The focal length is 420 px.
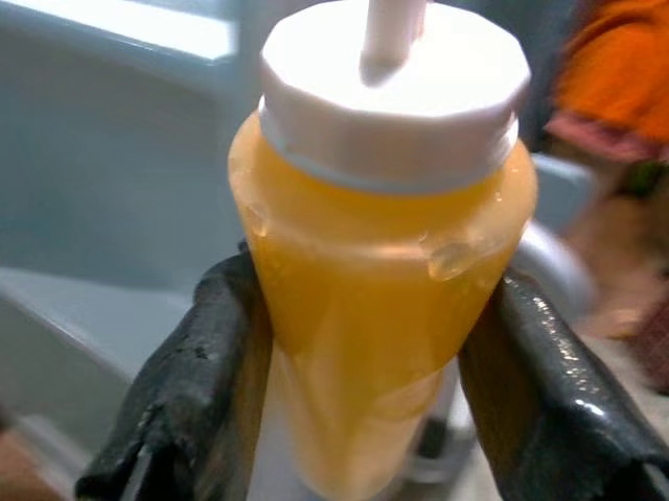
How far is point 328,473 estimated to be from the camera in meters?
0.11

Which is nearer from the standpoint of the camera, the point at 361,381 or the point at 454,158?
the point at 454,158

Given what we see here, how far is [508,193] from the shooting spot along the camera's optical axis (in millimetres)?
62

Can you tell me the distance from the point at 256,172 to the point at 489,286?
0.132 feet

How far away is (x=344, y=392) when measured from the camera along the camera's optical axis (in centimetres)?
8.0

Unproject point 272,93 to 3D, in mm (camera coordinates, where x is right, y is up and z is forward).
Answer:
(-8, 21, 58)

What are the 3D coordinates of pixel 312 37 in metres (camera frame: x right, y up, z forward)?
(-0.003, 0.030, 0.062)

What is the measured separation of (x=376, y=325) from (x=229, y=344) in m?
0.02

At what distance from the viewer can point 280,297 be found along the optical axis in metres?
0.07

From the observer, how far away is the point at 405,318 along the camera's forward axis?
0.205ft

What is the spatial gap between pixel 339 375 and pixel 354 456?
36mm

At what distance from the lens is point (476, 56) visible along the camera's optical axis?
0.195ft

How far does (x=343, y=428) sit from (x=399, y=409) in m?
0.01

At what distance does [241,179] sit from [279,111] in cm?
1.3

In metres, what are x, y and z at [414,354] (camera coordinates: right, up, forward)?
(0.014, -0.019, 0.070)

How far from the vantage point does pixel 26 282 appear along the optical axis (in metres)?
0.32

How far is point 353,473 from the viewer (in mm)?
104

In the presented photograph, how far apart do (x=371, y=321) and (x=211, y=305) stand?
25 millimetres

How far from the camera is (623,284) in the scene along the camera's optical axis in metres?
0.90
